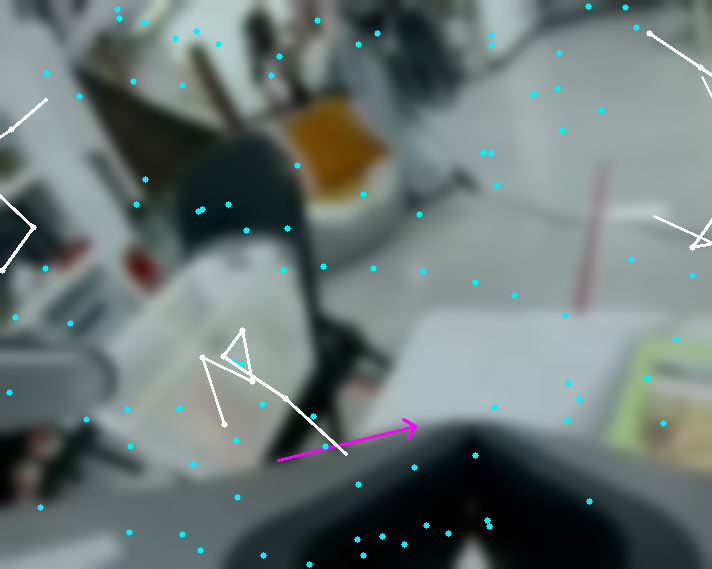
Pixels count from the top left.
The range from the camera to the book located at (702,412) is 0.28m.
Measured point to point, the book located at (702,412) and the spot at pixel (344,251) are 1.55m apart.
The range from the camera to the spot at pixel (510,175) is 1.75m.
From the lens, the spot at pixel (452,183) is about 1.84m away.
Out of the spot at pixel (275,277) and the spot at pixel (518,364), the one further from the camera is the spot at pixel (275,277).
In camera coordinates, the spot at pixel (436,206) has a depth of 1.85m.
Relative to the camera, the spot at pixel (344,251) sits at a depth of 1.76m.
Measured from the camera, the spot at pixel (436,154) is 1.75m away.
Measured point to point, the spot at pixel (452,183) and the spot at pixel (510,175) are 0.29m apart.
